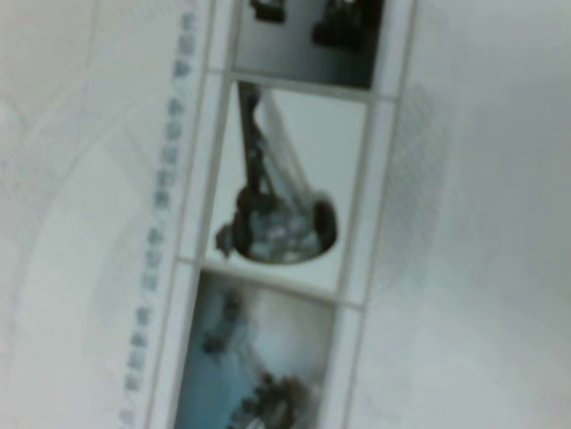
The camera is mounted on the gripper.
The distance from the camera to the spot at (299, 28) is 14.1 centimeters.
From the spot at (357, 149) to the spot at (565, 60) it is 3.0 centimeters.
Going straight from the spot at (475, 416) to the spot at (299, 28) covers 6.0 centimeters.
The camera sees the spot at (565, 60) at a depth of 12.8 centimeters.
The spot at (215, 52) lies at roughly 14.6 centimeters from the camera.
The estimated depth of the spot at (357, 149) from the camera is 13.8 centimeters.
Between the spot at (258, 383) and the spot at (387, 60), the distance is 5.1 centimeters.
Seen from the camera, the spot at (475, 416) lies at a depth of 13.1 centimeters.
